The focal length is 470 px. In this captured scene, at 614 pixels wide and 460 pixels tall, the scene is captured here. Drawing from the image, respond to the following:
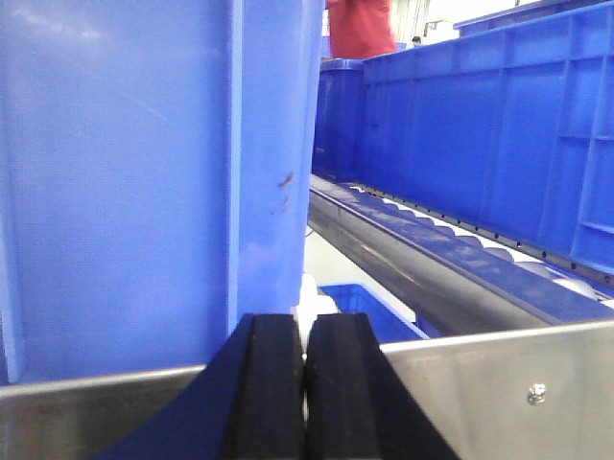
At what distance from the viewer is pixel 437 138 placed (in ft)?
1.632

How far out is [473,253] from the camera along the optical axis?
1.037 feet

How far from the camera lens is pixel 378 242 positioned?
1.250ft

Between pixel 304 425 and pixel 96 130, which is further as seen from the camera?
pixel 96 130

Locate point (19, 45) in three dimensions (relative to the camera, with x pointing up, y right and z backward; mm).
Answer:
(50, -84, -146)

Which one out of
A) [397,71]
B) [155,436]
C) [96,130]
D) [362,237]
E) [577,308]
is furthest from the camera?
[397,71]

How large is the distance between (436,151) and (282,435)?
46.6 centimetres

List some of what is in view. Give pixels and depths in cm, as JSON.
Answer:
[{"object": "rail", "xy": [499, 384], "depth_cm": 20.2}]

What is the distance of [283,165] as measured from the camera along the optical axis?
0.600ft

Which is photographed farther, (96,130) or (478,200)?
(478,200)

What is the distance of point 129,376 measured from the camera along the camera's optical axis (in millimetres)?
159

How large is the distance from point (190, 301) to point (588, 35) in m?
0.315

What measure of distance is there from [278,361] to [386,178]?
544 millimetres

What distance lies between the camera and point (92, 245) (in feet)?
0.552

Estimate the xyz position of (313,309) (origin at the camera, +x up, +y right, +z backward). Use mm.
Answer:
(-49, 8, -231)

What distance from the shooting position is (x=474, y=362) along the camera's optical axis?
0.196 meters

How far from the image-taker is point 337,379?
0.083 meters
